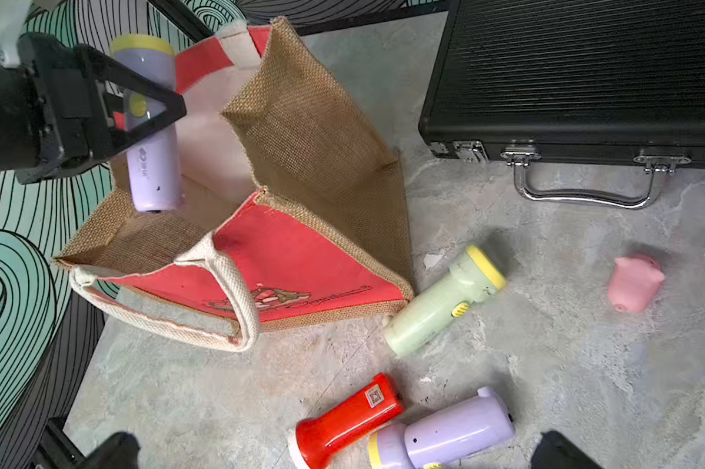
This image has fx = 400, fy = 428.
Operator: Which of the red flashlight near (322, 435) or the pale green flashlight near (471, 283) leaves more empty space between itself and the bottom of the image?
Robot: The pale green flashlight.
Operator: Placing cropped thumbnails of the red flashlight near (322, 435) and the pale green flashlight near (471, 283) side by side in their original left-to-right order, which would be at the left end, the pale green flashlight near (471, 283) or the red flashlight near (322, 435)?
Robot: The red flashlight.
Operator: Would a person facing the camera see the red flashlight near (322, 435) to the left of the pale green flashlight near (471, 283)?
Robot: No.
